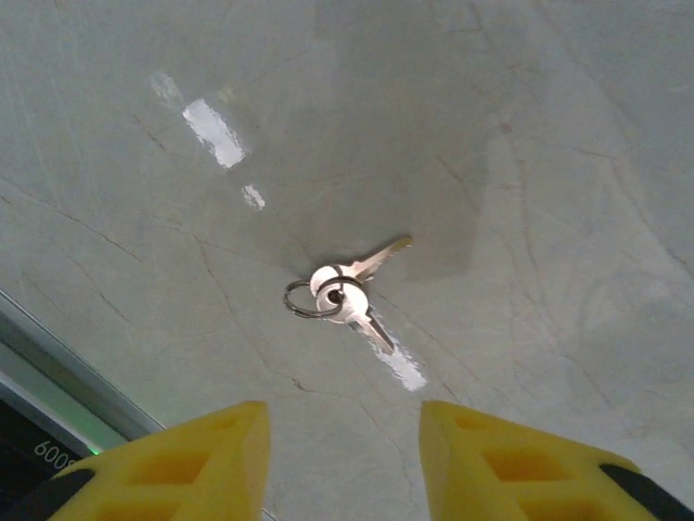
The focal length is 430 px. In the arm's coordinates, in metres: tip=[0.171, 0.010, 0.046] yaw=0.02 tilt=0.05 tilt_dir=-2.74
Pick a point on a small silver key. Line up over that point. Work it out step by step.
Small silver key: at (355, 314)
Where the gripper would land: (348, 330)
Offset right in the picture ≈ 0.001 m
Offset up in the picture ≈ 0.007 m
Picture right, in the arm's axes = (cos(yaw), sin(yaw)) = (cos(0.02), sin(0.02)) = (1.000, 0.020)
Picture up, in the arm's axes = (-sin(yaw), cos(yaw)) = (-0.020, 1.000)
Move = offset right × picture right + offset up × picture up = 0.001 × (1.000, 0.020) + 0.007 × (-0.020, 1.000) = (0.001, 0.007) m
Target = tip + move = (0.171, 0.010) + (0.001, 0.007) = (0.172, 0.017) m
Length of the move = √(0.001² + 0.007²) = 0.007 m
Lined up before the move (within 0.02 m)? 0.007 < 0.02, so yes
